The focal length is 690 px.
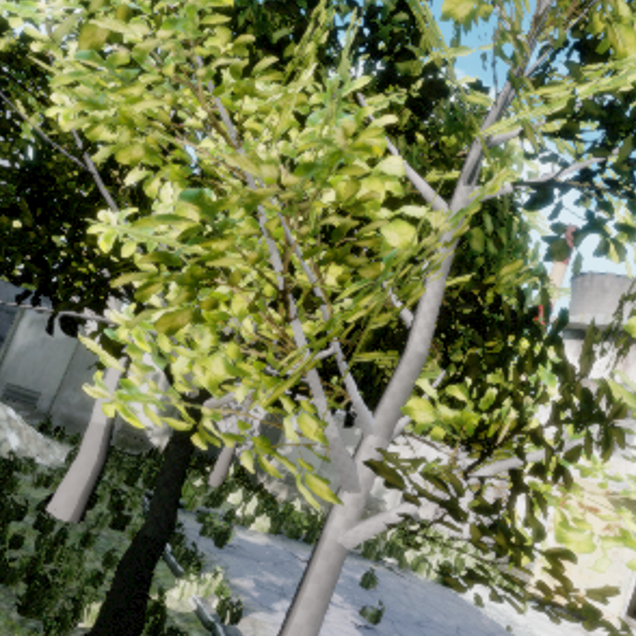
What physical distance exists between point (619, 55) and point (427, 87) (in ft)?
4.57

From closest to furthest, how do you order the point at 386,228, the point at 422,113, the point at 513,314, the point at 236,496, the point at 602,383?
the point at 602,383, the point at 386,228, the point at 513,314, the point at 422,113, the point at 236,496

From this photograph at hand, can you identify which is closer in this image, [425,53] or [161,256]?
[161,256]

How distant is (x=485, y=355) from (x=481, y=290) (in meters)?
1.61

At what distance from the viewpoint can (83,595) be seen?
10019mm

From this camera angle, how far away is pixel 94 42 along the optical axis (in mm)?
2974

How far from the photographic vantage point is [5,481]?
13.7m

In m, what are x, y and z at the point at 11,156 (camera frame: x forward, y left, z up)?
(9.50, 3.97, 2.11)

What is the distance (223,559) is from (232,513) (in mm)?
3428

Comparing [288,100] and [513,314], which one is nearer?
[288,100]

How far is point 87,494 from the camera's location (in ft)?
44.2

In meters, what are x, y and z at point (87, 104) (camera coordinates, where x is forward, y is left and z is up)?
(2.93, 0.92, 0.87)

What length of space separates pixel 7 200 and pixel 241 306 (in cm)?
2785

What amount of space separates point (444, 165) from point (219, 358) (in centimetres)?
311

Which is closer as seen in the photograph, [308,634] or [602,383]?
[602,383]

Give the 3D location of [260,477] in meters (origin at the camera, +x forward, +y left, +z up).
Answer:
(24.04, 1.86, -5.50)

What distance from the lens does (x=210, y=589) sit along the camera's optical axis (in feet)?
38.4

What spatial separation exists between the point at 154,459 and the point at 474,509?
1878 centimetres

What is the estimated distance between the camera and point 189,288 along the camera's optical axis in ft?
10.8

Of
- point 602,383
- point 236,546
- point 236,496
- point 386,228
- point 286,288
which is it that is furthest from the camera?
point 236,496

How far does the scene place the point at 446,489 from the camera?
3396 millimetres

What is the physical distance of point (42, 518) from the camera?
1214 cm

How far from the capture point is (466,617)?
16.7m
